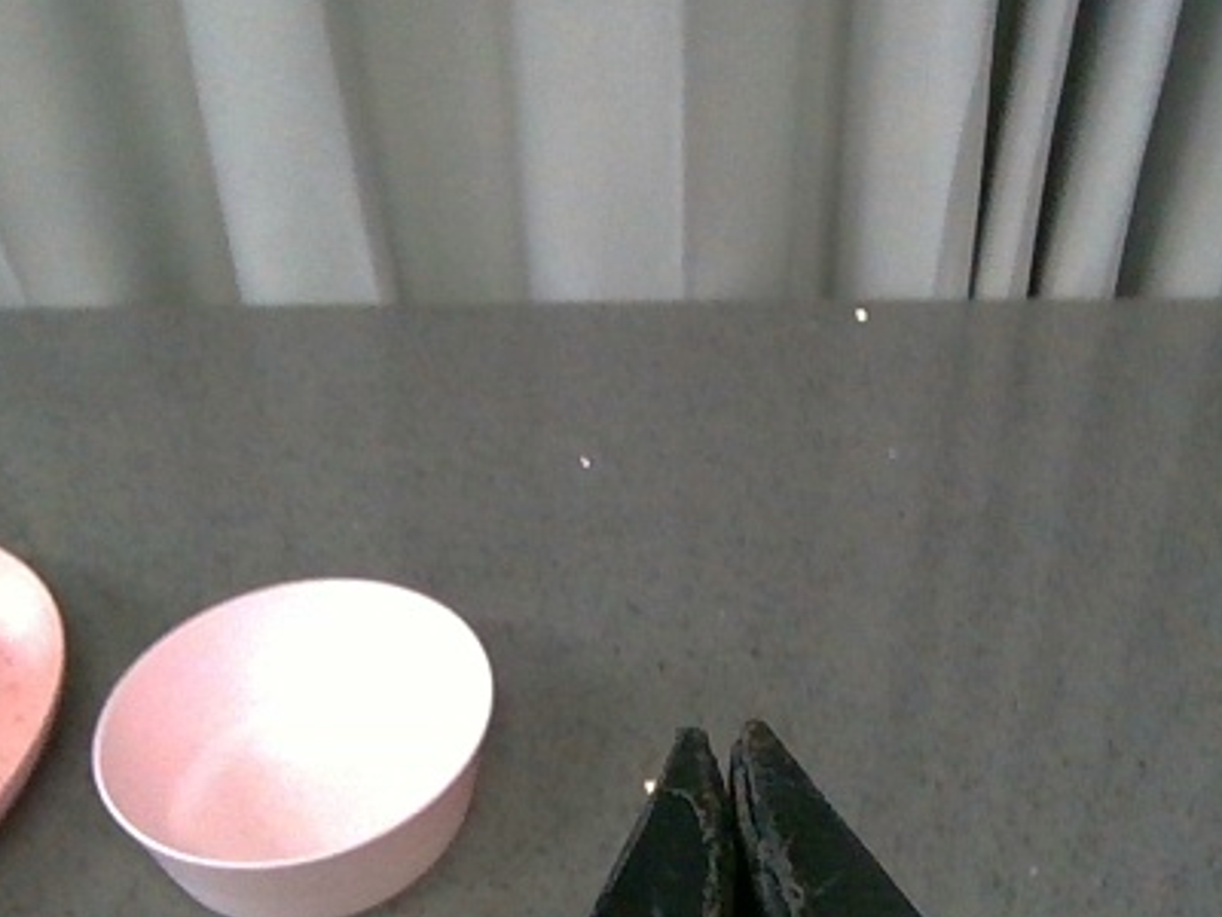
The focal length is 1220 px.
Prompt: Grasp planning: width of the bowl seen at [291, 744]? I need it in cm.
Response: About 12.0 centimetres.

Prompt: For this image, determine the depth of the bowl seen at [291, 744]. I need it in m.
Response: About 0.412 metres.

